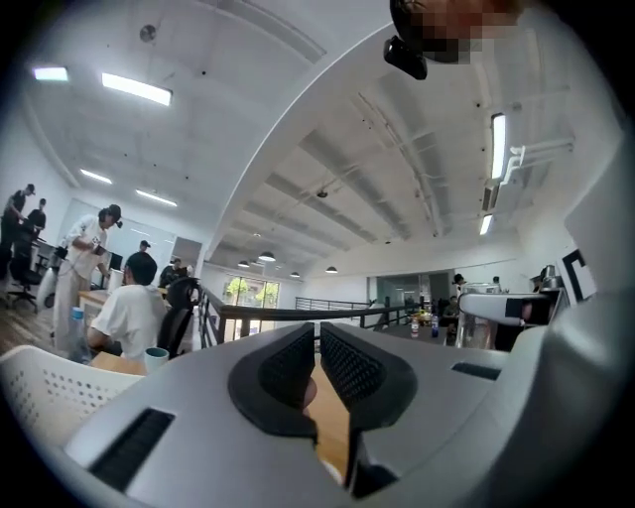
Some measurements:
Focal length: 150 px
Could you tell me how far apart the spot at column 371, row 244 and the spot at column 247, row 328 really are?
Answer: approx. 231.4 in
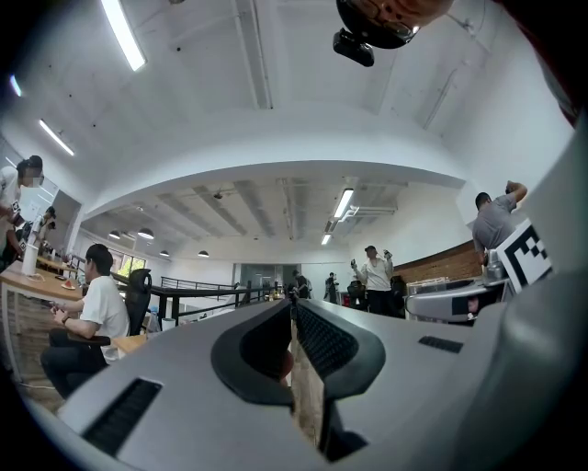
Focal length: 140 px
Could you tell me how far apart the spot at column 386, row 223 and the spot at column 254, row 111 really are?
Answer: approx. 161.4 in
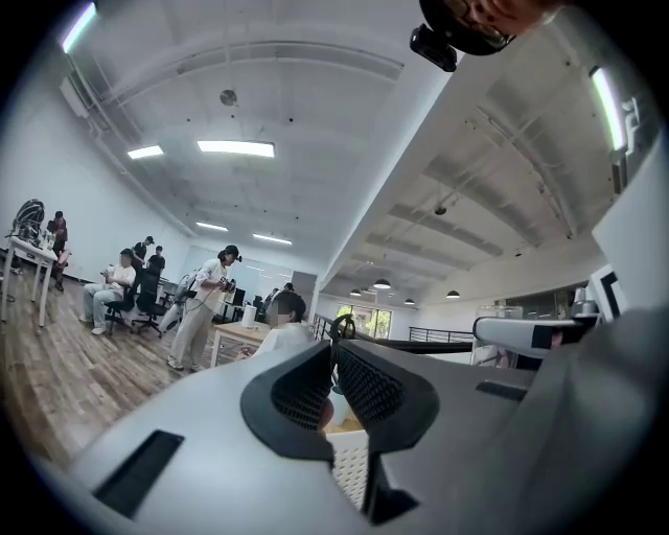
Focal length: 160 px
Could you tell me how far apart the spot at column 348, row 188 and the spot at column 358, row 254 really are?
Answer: approx. 121.5 in
